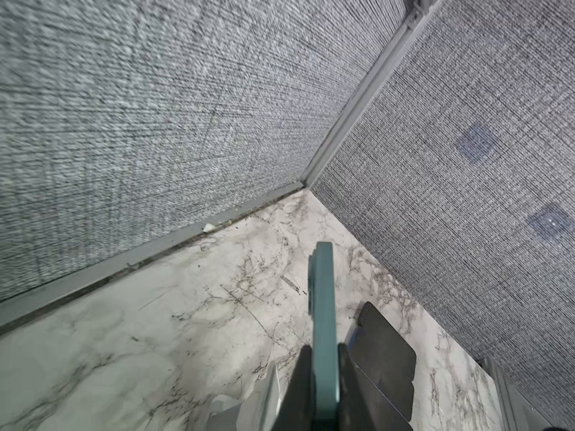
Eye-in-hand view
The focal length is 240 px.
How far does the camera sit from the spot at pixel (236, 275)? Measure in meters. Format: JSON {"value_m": 0.395}
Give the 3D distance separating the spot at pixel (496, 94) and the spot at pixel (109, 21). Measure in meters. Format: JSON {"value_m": 0.640}
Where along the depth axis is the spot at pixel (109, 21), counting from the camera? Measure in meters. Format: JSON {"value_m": 0.192}
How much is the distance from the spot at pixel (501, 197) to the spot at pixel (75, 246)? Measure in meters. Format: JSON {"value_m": 0.762}
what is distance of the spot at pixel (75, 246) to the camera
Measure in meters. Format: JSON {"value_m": 0.301}
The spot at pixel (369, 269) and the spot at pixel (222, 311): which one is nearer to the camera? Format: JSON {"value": "spot at pixel (222, 311)"}
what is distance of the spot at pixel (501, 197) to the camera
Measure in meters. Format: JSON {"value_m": 0.502}
